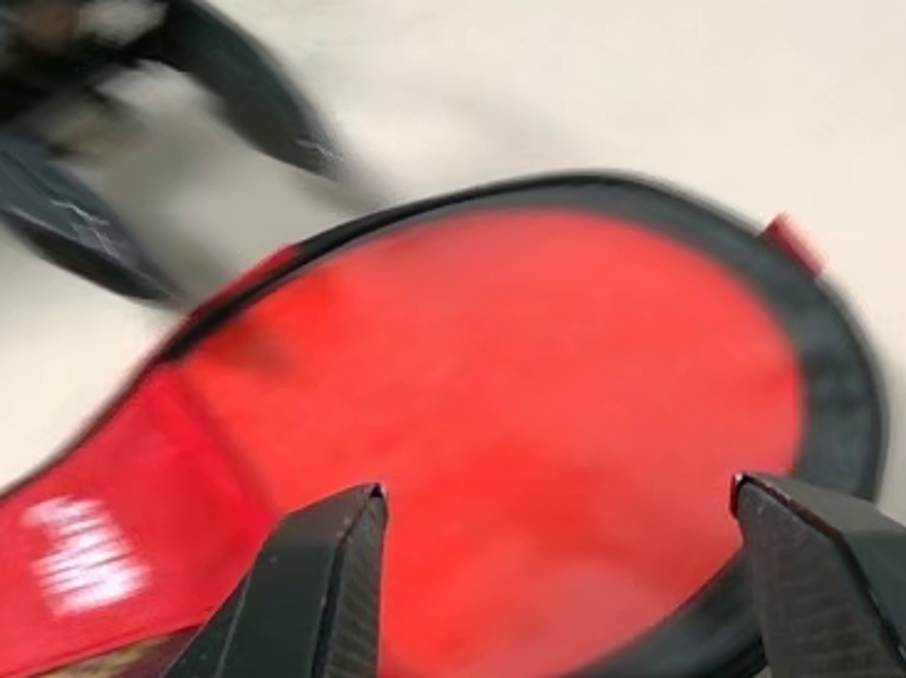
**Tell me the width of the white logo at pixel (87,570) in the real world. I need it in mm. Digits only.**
20

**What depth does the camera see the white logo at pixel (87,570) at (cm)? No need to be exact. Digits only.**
23

